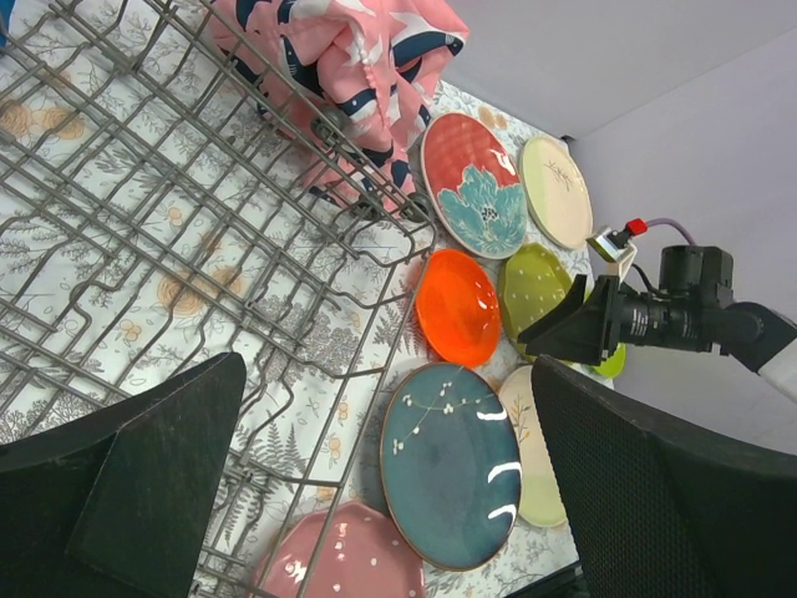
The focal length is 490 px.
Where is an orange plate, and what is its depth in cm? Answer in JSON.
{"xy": [457, 308], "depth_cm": 62.0}
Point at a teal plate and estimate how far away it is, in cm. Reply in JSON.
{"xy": [450, 454], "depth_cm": 54.7}
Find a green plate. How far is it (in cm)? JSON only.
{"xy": [532, 279], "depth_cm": 74.0}
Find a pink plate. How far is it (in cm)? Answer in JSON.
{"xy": [366, 561], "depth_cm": 45.5}
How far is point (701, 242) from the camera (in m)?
0.800
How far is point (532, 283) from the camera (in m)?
0.738
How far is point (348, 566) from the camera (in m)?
0.439
